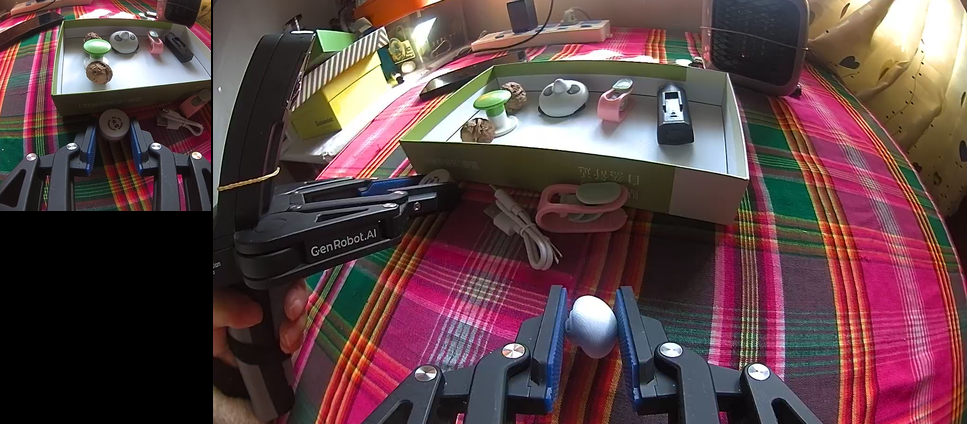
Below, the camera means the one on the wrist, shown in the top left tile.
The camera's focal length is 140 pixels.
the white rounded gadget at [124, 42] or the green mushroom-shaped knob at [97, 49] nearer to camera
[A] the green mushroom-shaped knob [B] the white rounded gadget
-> A
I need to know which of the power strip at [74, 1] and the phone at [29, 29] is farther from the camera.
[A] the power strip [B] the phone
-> A
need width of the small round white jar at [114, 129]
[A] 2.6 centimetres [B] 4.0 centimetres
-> A
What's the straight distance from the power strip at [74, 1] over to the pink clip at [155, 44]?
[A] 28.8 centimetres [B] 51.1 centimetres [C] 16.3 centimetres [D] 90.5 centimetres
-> A
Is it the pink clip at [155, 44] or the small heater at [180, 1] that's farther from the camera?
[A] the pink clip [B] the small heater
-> B
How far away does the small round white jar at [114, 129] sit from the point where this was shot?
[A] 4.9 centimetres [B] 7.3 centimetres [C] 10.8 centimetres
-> C
